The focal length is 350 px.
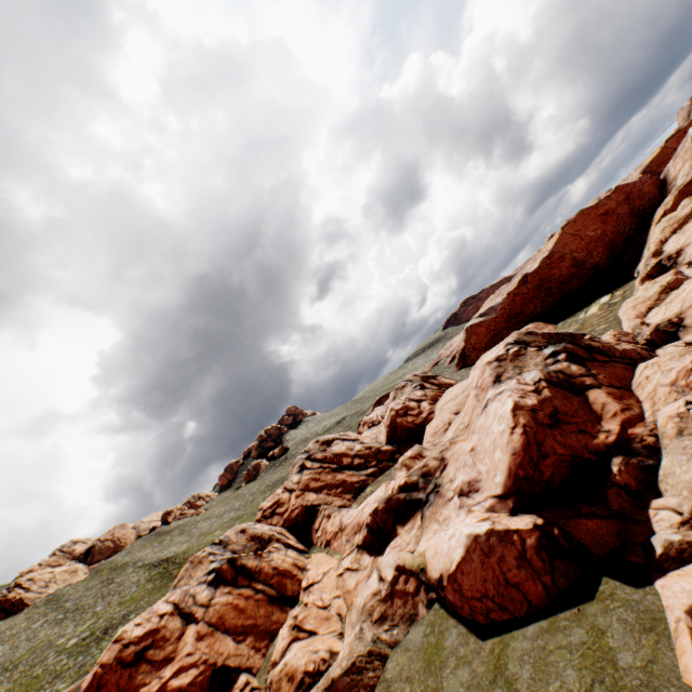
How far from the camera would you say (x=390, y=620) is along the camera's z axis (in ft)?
54.0

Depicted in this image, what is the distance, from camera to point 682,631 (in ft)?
30.4

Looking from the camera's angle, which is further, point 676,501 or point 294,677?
point 294,677

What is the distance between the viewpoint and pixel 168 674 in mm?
19031

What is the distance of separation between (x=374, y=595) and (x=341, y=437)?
25545mm

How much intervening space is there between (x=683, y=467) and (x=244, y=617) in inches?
970

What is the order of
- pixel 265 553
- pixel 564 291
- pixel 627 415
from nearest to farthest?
pixel 627 415 < pixel 265 553 < pixel 564 291

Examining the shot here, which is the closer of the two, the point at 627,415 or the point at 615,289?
the point at 627,415

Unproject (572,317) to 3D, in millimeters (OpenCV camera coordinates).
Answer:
(28254, -3574, 43156)

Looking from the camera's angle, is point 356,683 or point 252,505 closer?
point 356,683

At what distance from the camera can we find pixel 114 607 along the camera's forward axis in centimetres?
4475

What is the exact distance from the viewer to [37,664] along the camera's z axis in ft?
128

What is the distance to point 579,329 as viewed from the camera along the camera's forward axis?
3806 cm

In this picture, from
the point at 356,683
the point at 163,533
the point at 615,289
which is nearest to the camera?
the point at 356,683

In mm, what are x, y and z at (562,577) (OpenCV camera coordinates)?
(8077, 8641, 12891)

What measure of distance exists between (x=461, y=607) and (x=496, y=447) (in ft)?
23.5

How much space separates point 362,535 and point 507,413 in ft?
44.8

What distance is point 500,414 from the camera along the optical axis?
1798 cm

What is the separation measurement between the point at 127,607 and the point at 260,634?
33.5 metres

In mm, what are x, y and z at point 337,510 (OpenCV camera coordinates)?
(-739, 15019, 31516)

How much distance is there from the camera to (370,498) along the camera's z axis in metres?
27.7

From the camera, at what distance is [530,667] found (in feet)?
36.5

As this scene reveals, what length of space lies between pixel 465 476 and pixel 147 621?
21735 mm
